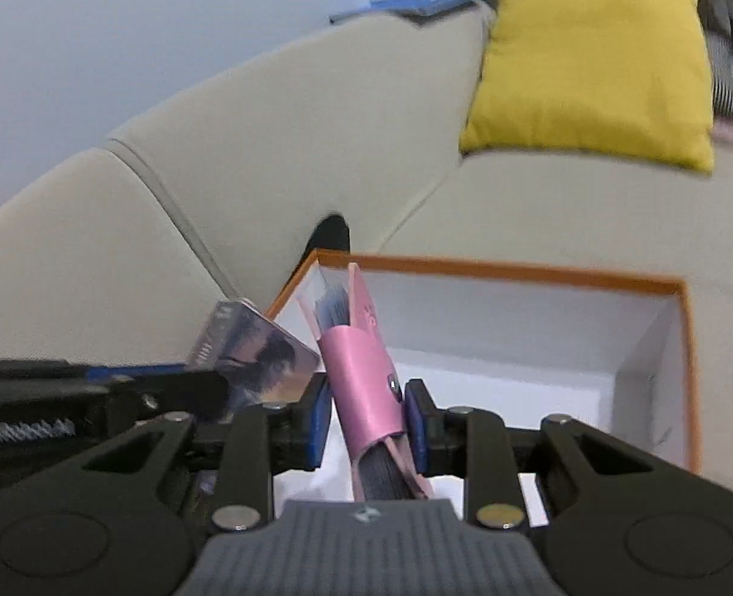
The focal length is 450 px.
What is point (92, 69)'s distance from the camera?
464 mm

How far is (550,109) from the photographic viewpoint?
1.999 ft

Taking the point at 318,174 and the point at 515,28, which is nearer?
the point at 318,174

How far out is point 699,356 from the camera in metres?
0.317

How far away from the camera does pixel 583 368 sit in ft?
1.068

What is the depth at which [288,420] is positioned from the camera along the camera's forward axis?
10.3 cm

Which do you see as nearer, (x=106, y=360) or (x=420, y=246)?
(x=106, y=360)

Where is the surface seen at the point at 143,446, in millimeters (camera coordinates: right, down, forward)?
(-45, 30, 80)

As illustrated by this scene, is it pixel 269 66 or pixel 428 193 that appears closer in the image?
pixel 269 66

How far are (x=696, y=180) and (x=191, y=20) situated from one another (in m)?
0.773

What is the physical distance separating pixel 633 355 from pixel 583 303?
6.7 cm

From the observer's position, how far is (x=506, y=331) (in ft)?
1.081

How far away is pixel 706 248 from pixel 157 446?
541mm

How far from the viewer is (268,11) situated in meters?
0.651

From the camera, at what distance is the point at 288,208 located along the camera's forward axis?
0.496 m

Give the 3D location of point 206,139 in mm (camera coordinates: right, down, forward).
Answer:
(-172, -169, 444)

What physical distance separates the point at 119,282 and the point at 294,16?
59.7 cm

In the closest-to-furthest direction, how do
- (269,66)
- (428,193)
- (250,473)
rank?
1. (250,473)
2. (269,66)
3. (428,193)

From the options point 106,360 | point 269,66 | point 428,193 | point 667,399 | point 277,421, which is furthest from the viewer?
point 428,193

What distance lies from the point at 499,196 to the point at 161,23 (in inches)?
21.59

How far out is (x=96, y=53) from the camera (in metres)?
0.459

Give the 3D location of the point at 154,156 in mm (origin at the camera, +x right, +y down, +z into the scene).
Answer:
(-216, -142, 409)

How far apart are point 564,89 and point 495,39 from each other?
8.69 inches
